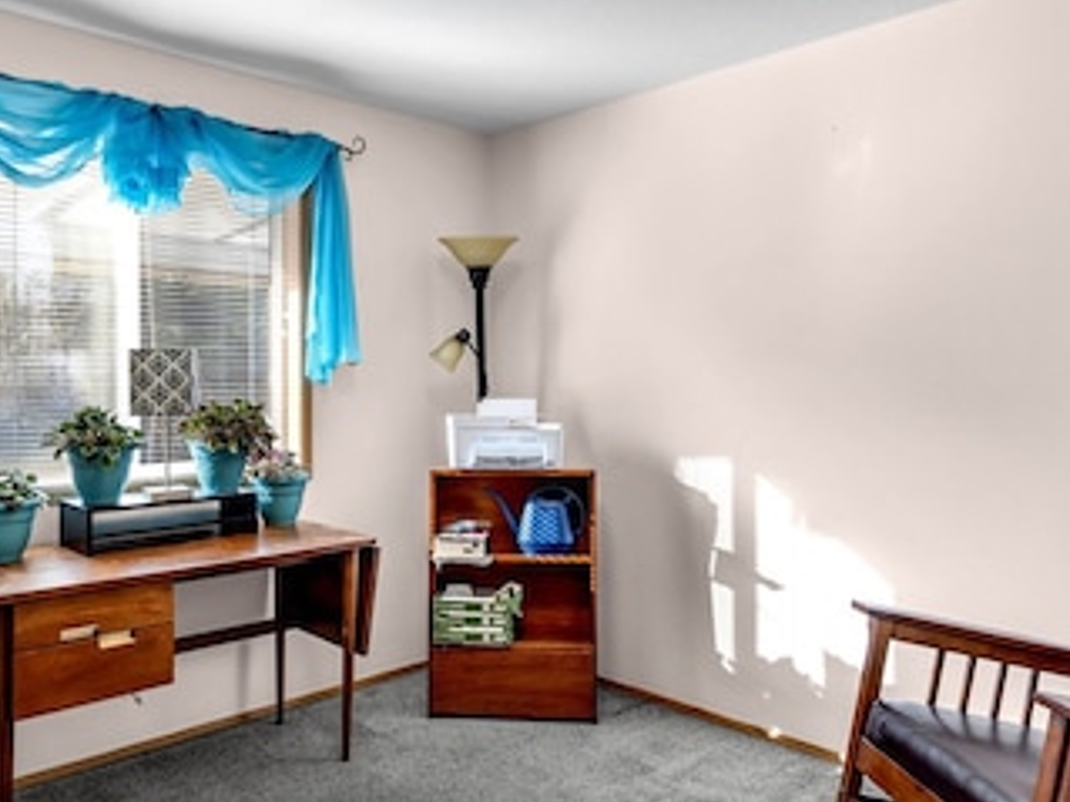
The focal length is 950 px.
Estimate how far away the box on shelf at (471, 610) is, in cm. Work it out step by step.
Edges: (431, 614), (523, 614)
Physical size ≈ 32.9 cm
Size in pixels = 523 - 431 = 92 px
Depth = focal length * physical size / size in pixels = 950 * 32.9 / 92 = 339.7 cm
